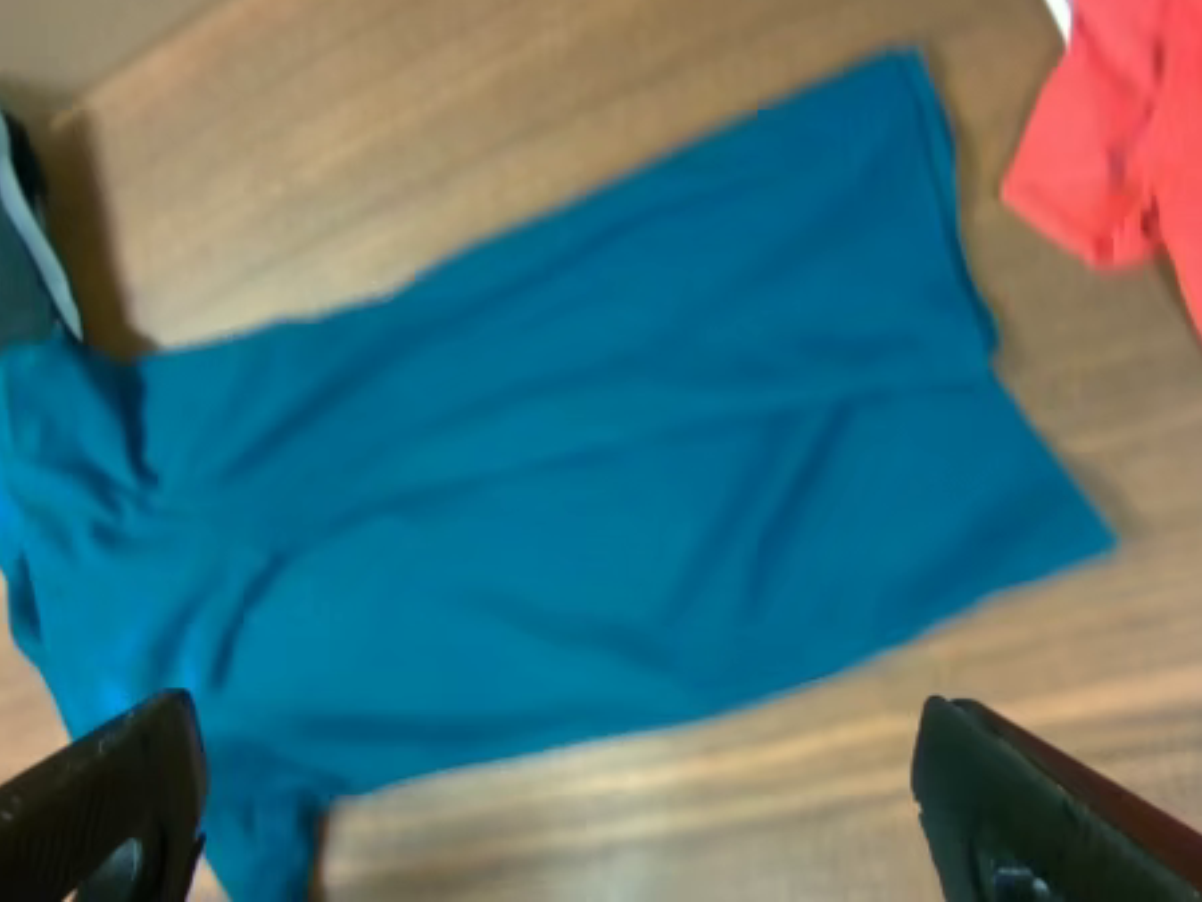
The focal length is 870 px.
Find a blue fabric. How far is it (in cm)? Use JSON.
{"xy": [507, 515], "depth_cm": 51.6}
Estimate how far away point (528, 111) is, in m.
0.546
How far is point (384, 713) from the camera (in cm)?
53.6
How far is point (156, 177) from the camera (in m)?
0.673
